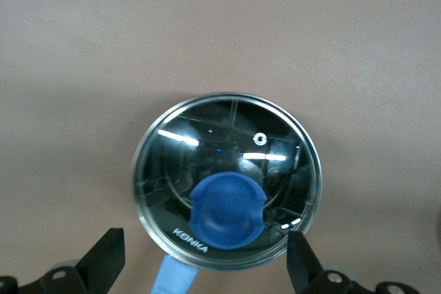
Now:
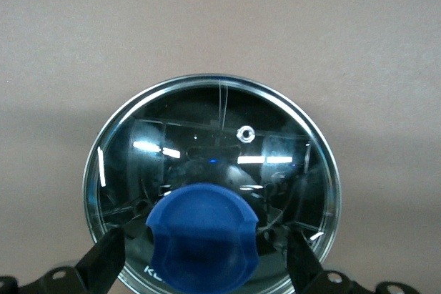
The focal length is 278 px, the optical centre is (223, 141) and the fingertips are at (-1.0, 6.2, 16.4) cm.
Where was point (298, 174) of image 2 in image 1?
[289, 170]
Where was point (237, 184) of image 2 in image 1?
[250, 173]
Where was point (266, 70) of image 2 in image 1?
[273, 85]
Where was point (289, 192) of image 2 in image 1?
[280, 183]
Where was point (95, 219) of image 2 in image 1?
[137, 187]
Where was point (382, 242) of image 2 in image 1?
[347, 228]
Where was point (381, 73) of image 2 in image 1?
[361, 97]
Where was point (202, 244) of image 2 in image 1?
[227, 213]
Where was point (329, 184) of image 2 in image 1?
[313, 180]
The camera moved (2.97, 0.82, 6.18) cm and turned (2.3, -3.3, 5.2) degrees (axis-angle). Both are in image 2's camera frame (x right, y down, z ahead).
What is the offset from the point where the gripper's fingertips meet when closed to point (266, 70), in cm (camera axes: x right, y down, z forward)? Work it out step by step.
Match in image 1: (273, 85)
Lens distortion: small
With the camera's turn undone = (273, 85) rotated by (-2.3, 3.3, -5.2) degrees = (284, 91)
Parallax in y = 91 - 70 = 21 px
Pixels from centre = 91 - 141 = -50 px
Depth = (focal length × move down - pixels from centre × move ahead) / parallax = (278 × 0.82 - (-50) × 6.18) / 21 = (227.96 - (-309)) / 21 = 536.96 / 21 = 25.6 cm
Right of the camera = (x - centre x) × depth / focal length = (266 - 223) × 25.6 / 278 = 4.0 cm
Down from the camera = (y - centre y) × depth / focal length = (70 - 141) × 25.6 / 278 = -6.5 cm
From the fingertips = (right, down, depth) - fingertips = (4.0, -6.5, 25.6) - (-1.0, 6.2, 16.4) = (5.0, -12.7, 9.2) cm
Would closing now pinch that exact spot? no
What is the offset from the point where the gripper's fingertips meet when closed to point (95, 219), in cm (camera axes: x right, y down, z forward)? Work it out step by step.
Match in image 1: (137, 187)
Lens distortion: small
With the camera's turn undone = (137, 187) rotated by (-2.3, 3.3, -5.2) degrees = (159, 205)
Parallax in x = 159 - 95 = 64 px
Pixels from centre = 159 - 223 = -64 px
Depth = (focal length × move right - pixels from centre × move ahead) / parallax = (278 × 2.97 - (-64) × 6.18) / 64 = (825.66 - (-395.52)) / 64 = 1221.18 / 64 = 19.1 cm
Right of the camera = (x - centre x) × depth / focal length = (95 - 223) × 19.1 / 278 = -8.8 cm
Down from the camera = (y - centre y) × depth / focal length = (219 - 141) × 19.1 / 278 = 5.4 cm
From the fingertips = (right, down, depth) - fingertips = (-8.8, 5.4, 19.1) - (-1.0, 6.2, 16.4) = (-7.8, -0.8, 2.7) cm
Would closing now pinch that exact spot? no
